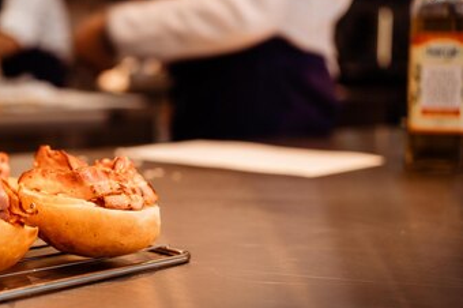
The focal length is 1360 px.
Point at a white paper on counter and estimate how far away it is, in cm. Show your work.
Pixel: (255, 157)
Edges: (119, 151), (380, 162)
Size in the image = sqrt((380 - 119)^2 + (162 - 151)^2) = 261 px
Physical size ≈ 29.6 cm
Distance = focal length * physical size / size in the image = 1360 * 29.6 / 261 = 154.2 cm
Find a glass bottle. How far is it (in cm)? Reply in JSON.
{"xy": [437, 66], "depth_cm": 142.2}
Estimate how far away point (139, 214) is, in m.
0.984
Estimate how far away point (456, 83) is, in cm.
142.1
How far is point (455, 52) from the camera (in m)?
1.420
